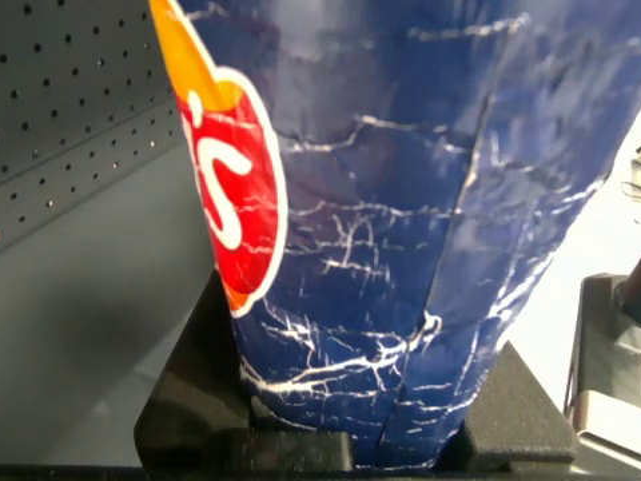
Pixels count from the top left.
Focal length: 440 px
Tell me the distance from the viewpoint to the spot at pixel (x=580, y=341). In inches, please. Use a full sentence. The spot at pixel (x=580, y=341) appears at a camera distance of 19.3 in.
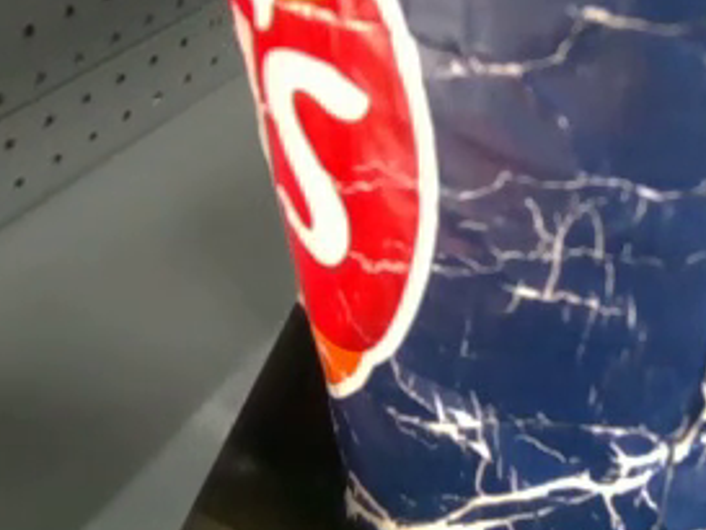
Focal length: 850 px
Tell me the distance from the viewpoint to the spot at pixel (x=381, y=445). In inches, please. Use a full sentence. The spot at pixel (x=381, y=445) appears at a camera distance of 2.4 in.
